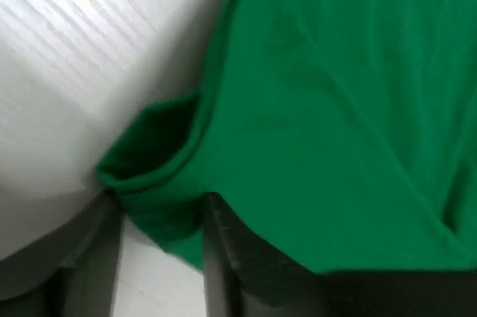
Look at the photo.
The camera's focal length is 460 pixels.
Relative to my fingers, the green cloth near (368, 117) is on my right.
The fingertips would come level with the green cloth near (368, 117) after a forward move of 3 inches.
